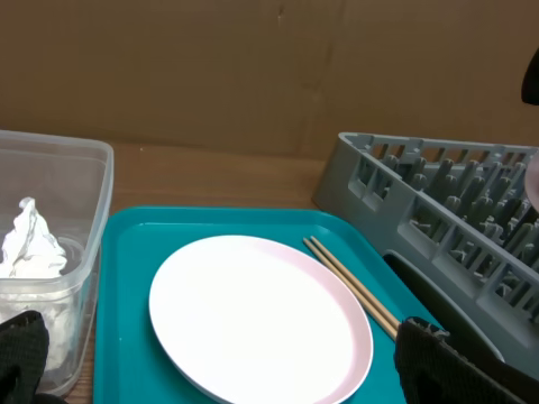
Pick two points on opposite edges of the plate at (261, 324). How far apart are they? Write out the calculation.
Actual size ~ 17.9 cm
Edges: (152, 319), (366, 319)
Size in pixels = 366 - 152 = 214 px
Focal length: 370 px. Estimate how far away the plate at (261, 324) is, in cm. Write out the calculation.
Depth = focal length * actual size / size in pixels = 370 * 17.9 / 214 = 30.9 cm
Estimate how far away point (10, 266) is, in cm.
25.5
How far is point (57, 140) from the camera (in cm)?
31.6
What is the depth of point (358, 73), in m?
0.606
